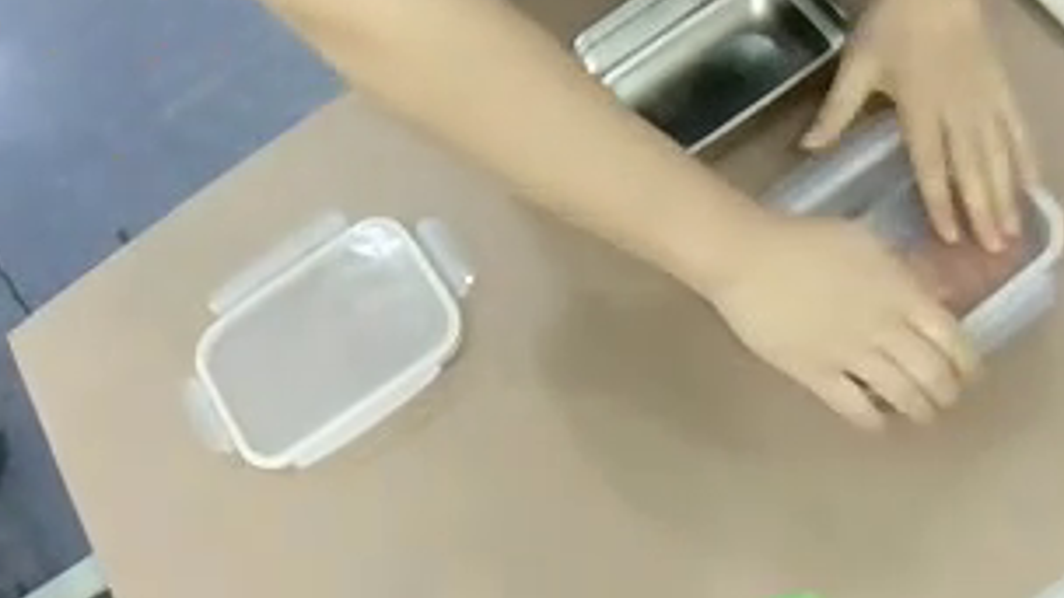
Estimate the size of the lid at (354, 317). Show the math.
Physical size: about 22.2 cm
Opposite edges: (204, 425), (452, 248)
Apparent size = sqrt((452 - 204)^2 + (425 - 248)^2) = 305 px
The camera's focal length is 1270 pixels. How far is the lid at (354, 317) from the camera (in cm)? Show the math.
Depth = focal length * physical size / apparent size = 1270 * 22.2 / 305 = 92.4 cm
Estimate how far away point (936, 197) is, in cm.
72.5
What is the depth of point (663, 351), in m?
0.828
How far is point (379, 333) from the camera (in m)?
0.902
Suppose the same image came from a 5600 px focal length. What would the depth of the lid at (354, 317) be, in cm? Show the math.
Depth = focal length * physical size / apparent size = 5600 * 22.2 / 305 = 407.6 cm
